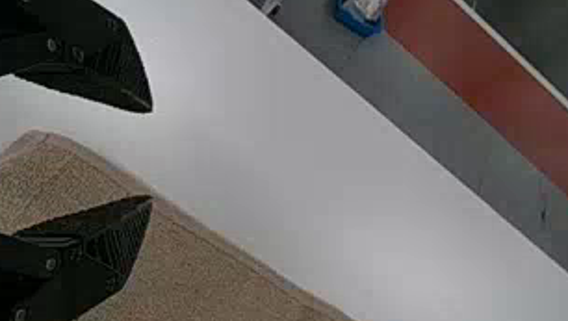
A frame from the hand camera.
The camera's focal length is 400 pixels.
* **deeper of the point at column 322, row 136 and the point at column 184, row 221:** the point at column 322, row 136
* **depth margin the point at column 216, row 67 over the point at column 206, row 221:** 6.0 cm
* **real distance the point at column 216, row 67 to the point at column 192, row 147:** 8.1 cm
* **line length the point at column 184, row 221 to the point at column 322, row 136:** 15.0 cm
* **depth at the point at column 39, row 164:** 24.5 cm
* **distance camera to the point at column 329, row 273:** 30.7 cm
